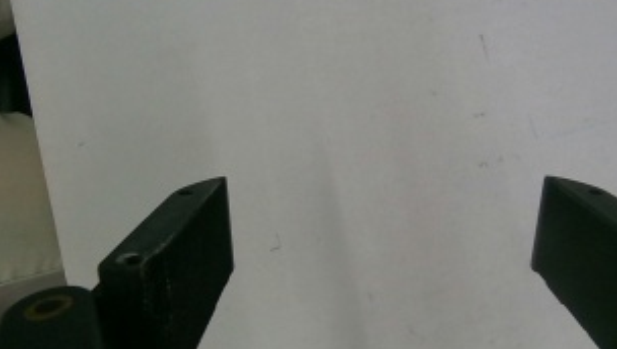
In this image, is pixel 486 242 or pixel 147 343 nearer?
pixel 147 343

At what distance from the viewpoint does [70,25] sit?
0.237 metres

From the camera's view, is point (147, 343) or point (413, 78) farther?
point (413, 78)

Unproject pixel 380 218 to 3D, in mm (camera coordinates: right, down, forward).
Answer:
(37, 22, 225)

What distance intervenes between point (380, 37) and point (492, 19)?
0.215 feet

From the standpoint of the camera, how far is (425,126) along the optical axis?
23.2 centimetres

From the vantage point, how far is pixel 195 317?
0.083 m

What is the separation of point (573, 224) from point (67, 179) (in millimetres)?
222

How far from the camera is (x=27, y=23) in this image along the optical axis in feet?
0.778

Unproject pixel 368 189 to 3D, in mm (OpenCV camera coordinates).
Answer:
(31, 8, 227)

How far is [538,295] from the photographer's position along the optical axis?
22.1cm

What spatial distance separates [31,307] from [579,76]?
269mm

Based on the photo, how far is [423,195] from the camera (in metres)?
0.227

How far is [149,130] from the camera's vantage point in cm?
23.0

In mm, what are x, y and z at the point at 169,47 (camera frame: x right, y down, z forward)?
(-72, -66, 236)

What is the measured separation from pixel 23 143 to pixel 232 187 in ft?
0.784

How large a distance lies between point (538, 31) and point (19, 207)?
0.380 m

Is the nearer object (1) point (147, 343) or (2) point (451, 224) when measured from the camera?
(1) point (147, 343)

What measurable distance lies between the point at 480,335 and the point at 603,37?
183mm

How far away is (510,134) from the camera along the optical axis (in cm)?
23.2

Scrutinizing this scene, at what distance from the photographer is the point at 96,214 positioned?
0.224 m
